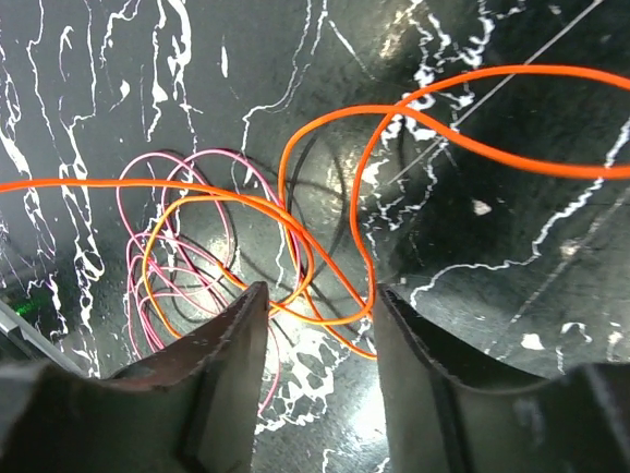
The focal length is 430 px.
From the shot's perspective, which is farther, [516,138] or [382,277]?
[382,277]

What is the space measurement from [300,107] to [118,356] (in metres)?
0.242

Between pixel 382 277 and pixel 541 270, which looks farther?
pixel 382 277

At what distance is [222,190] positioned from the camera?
17.8 centimetres

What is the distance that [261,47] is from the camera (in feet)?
0.472

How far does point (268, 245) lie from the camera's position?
7.09 inches

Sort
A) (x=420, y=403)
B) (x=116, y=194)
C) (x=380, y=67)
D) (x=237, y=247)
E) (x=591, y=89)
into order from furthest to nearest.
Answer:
1. (x=116, y=194)
2. (x=237, y=247)
3. (x=380, y=67)
4. (x=591, y=89)
5. (x=420, y=403)

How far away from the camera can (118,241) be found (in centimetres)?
23.9

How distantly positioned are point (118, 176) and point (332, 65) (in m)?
0.133

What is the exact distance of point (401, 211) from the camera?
0.142 m

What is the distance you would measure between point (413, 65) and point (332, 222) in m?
0.061

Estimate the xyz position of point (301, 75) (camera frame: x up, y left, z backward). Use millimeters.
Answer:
(53, 4, -141)

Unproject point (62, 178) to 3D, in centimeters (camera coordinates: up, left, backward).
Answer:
(3.3, 14.2, -24.1)

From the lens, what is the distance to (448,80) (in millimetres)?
117

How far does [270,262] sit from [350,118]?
2.91 inches

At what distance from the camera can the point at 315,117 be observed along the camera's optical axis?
144mm

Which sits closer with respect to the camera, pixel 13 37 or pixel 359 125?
pixel 359 125

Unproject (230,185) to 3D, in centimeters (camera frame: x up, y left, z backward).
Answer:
(2.1, 3.5, -17.7)

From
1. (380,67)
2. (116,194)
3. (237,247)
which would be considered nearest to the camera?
(380,67)

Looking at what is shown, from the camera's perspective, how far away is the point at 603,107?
0.336 feet

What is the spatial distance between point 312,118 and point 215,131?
1.80 inches

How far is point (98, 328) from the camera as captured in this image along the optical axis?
298mm
